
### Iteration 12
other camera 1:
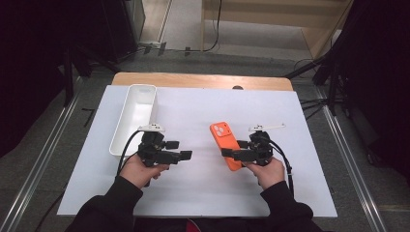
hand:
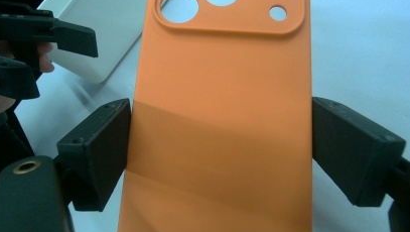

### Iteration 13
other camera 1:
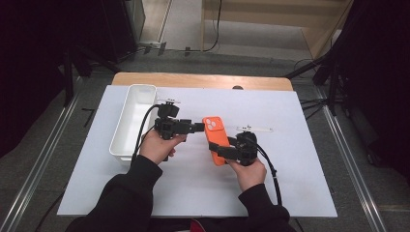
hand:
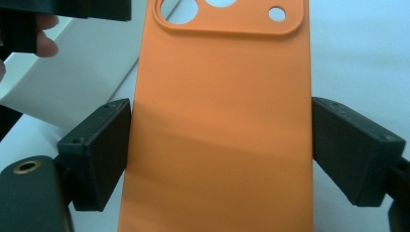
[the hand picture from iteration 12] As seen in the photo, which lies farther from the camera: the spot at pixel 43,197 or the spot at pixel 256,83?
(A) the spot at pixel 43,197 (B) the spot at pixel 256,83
(B)
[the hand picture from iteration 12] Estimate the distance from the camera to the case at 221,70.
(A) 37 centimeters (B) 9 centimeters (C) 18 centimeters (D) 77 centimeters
(B)
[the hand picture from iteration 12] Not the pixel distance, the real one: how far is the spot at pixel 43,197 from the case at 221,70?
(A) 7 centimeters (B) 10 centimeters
(A)
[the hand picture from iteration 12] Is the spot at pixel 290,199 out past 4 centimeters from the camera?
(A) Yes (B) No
(A)
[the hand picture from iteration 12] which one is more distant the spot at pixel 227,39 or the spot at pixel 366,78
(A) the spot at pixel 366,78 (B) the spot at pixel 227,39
(A)
